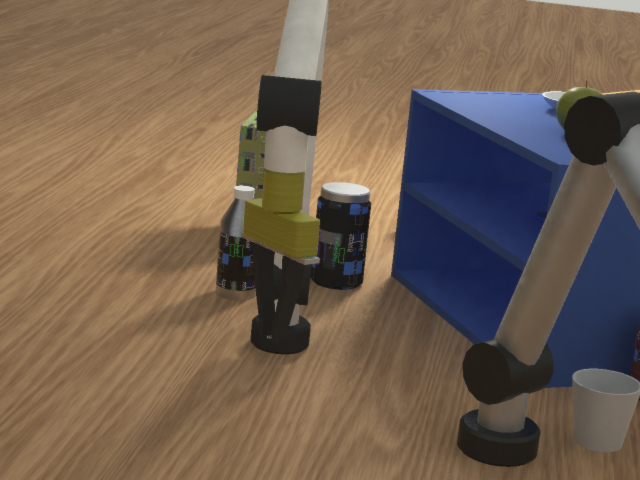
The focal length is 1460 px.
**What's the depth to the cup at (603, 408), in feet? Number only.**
5.6

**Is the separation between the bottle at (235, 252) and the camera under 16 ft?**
Yes.

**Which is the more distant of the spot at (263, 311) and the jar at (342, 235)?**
jar at (342, 235)

